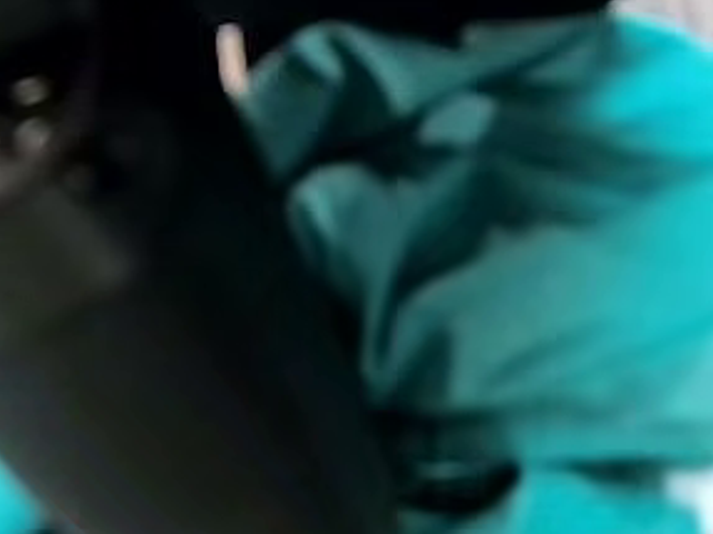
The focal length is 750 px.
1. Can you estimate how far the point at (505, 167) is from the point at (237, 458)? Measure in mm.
Around 59 mm
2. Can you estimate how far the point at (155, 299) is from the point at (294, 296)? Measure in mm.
Around 17 mm
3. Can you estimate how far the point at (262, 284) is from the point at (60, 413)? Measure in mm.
Around 21 mm
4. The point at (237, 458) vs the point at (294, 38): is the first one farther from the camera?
No
